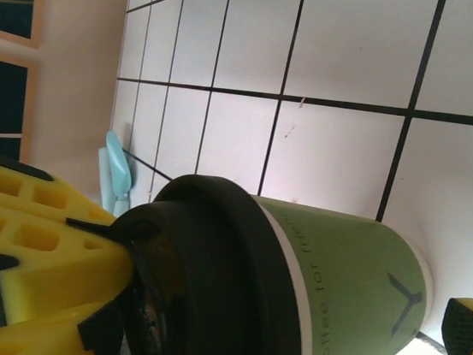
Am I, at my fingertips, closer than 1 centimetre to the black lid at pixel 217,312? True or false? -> False
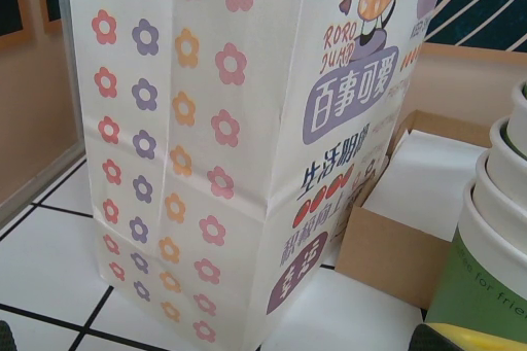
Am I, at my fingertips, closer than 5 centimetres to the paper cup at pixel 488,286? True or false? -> False
